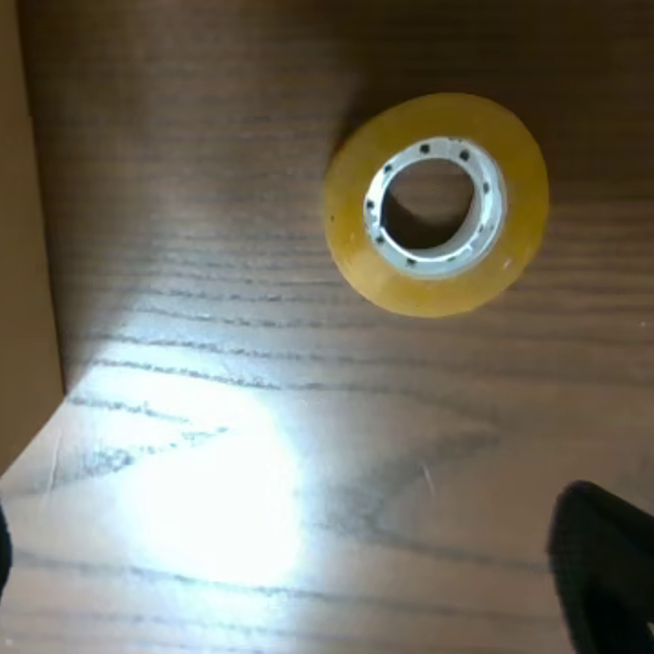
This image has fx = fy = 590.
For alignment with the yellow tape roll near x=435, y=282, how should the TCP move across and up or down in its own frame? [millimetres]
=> right 44, then up 18
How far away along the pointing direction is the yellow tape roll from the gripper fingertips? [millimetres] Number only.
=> 71
